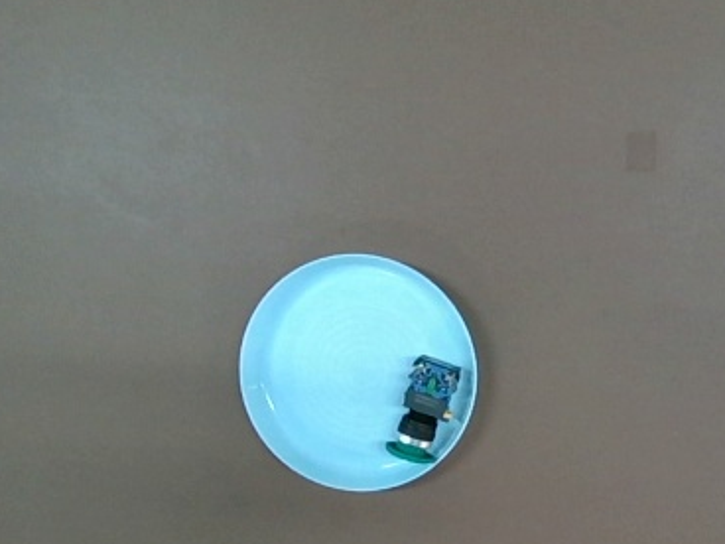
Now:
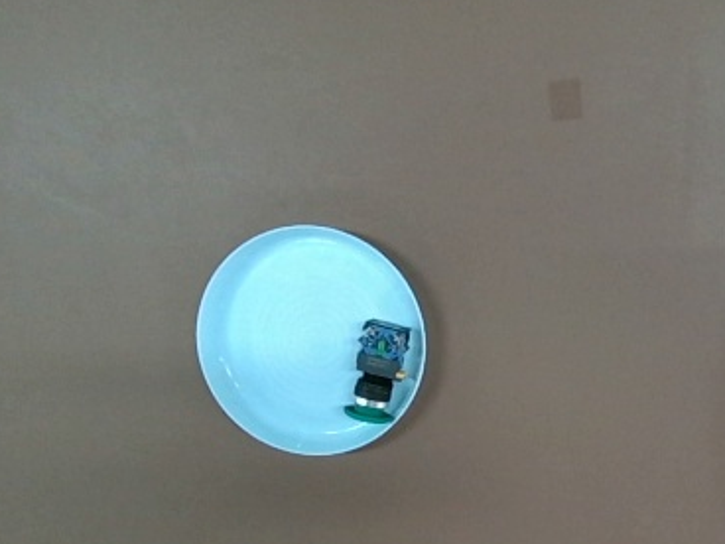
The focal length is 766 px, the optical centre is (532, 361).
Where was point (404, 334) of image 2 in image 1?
[455, 373]
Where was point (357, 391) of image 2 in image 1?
[401, 427]
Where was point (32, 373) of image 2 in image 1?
[63, 381]
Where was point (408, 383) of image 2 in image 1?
[454, 424]
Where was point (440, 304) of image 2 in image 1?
[494, 346]
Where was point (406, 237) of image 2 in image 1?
[465, 275]
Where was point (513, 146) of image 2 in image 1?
[582, 193]
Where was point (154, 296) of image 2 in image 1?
[199, 313]
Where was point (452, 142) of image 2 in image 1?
[521, 184]
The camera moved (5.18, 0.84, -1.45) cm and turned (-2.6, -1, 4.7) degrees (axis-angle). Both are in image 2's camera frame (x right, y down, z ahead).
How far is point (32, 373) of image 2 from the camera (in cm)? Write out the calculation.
In image 1: (63, 381)
Lens distortion: small
Corrected for the turn = (63, 381) rotated by (2.6, 1, -4.7) degrees = (84, 384)
Shift in x = 84 - 32 = 52 px
Pixels from centre = 84 - 532 = -448 px
Depth = (focal length * move right - pixels from centre * move ahead) / shift = (766 * 5.18 - (-448) * (-1.45)) / 52 = (3967.88 - 649.6) / 52 = 3318.28 / 52 = 63.8 cm
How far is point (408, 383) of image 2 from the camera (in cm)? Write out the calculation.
In image 1: (454, 424)
Lens distortion: small
Corrected for the turn = (454, 424) rotated by (2.6, 1, -4.7) degrees = (472, 395)
Shift in x = 472 - 408 = 64 px
Pixels from centre = 472 - 532 = -60 px
Depth = (focal length * move right - pixels from centre * move ahead) / shift = (766 * 5.18 - (-60) * (-1.45)) / 64 = (3967.88 - 87) / 64 = 3880.88 / 64 = 60.6 cm
